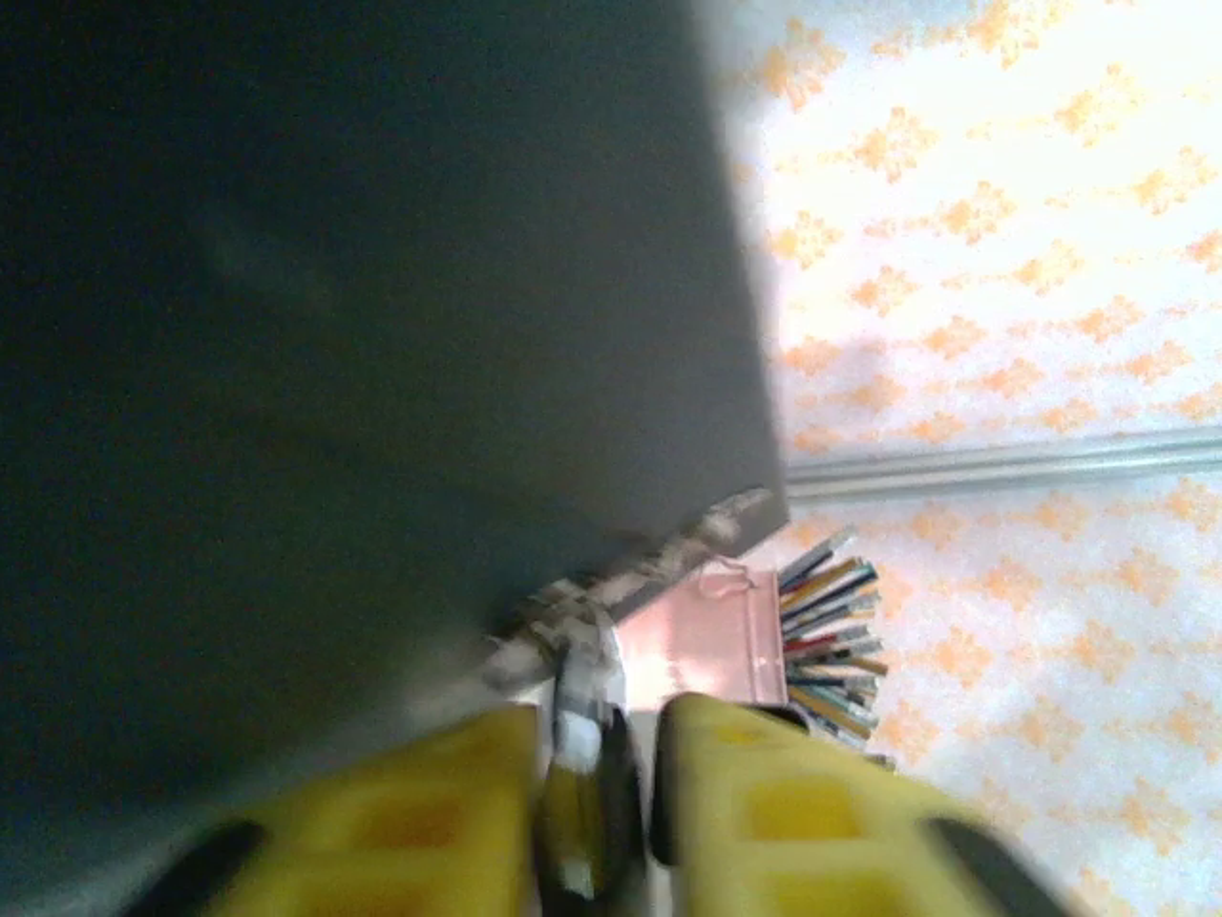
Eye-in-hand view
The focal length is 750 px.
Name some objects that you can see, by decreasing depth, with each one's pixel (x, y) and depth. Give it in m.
- pencil: [793, 574]; 0.487 m
- pencil: [804, 591]; 0.467 m
- pencil: [816, 619]; 0.455 m
- pencil: [814, 652]; 0.451 m
- pencil: [865, 575]; 0.448 m
- pencil: [862, 648]; 0.436 m

